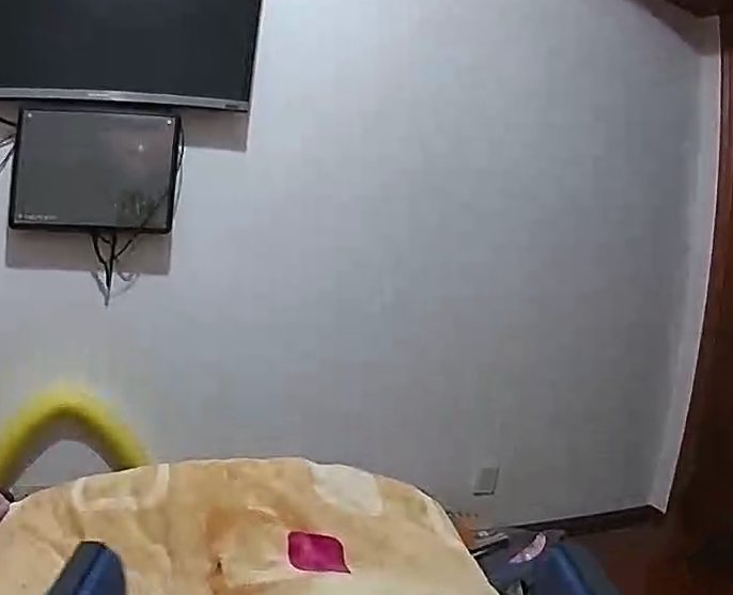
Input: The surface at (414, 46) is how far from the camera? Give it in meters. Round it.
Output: Around 1.78m.
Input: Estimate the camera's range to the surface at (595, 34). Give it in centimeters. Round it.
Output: Around 203cm.
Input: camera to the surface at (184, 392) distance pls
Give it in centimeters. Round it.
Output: Around 164cm.
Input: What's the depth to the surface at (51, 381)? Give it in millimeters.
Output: Around 1502mm.
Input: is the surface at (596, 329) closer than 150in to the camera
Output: Yes.
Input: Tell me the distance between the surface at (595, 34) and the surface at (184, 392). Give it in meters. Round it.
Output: Around 1.75m.
